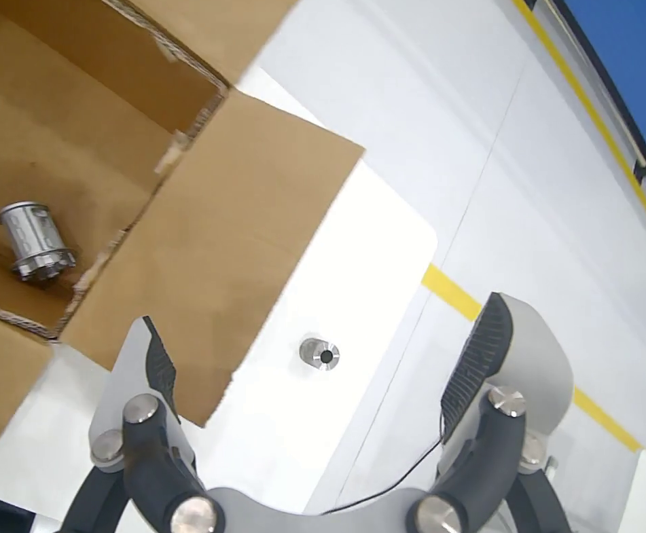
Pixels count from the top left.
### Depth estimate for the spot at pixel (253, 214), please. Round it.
The estimated depth of the spot at pixel (253, 214) from the camera is 9 inches.

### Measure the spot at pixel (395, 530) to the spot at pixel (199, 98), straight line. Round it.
distance from the spot at pixel (395, 530) to the spot at pixel (199, 98) is roughly 13 inches

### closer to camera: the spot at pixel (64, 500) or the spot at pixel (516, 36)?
For the spot at pixel (64, 500) versus the spot at pixel (516, 36), closer to the camera is the spot at pixel (64, 500).

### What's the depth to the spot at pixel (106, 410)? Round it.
From the lens, the spot at pixel (106, 410) is about 3 inches away.

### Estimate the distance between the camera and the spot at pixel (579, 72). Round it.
The distance between the lens and the spot at pixel (579, 72) is 79 inches.

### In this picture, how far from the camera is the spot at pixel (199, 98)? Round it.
The distance between the lens and the spot at pixel (199, 98) is 12 inches.

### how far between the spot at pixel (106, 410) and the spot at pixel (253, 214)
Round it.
The Euclidean distance from the spot at pixel (106, 410) to the spot at pixel (253, 214) measures 7 inches.

